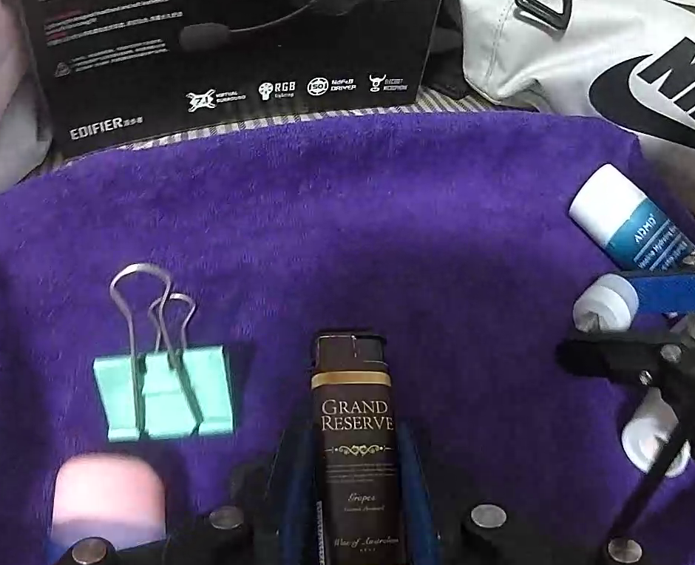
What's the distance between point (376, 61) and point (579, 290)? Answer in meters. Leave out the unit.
0.159
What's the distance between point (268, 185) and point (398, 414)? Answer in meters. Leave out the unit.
0.102
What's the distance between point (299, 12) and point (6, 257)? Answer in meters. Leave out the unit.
0.169
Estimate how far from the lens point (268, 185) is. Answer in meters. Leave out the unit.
0.179
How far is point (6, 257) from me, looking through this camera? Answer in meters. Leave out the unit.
0.137
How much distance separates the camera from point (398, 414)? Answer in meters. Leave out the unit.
0.143
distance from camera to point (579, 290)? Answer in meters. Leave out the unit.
0.185
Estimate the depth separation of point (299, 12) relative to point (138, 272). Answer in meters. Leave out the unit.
0.032
